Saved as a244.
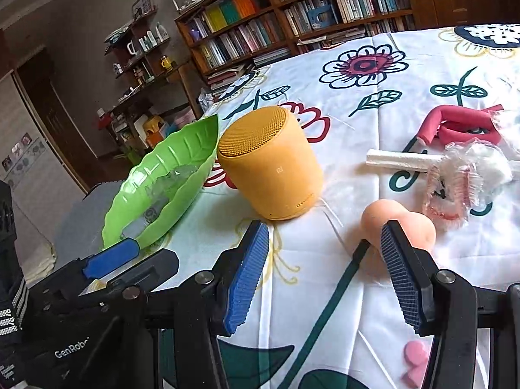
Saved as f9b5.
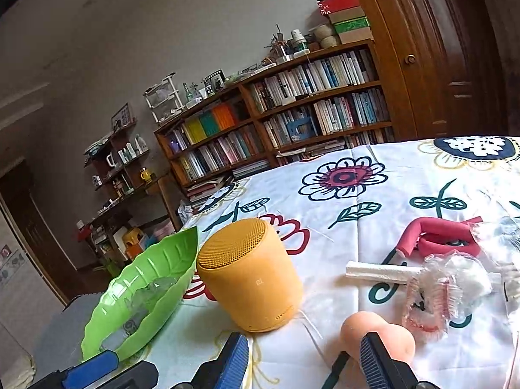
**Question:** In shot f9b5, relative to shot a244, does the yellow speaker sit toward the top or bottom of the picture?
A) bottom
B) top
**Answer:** A

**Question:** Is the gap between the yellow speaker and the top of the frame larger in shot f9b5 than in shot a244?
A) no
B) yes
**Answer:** B

